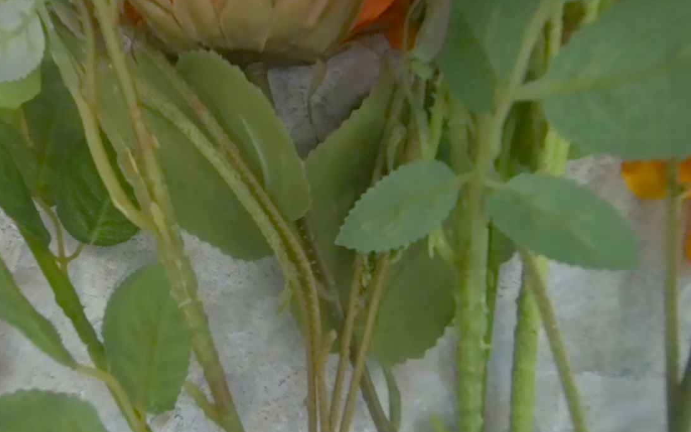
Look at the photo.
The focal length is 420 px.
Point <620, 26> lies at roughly 10.1 cm from the camera.
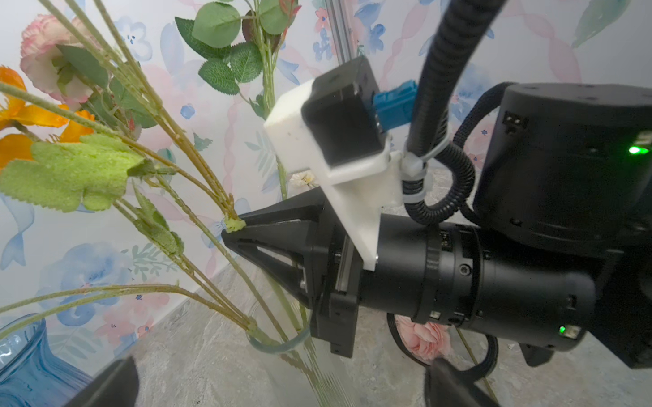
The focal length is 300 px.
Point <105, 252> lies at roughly 52.4 cm from the camera.
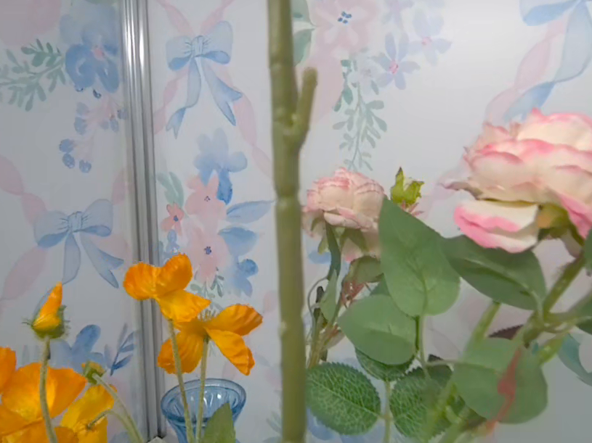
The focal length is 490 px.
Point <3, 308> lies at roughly 70.4 cm from the camera.
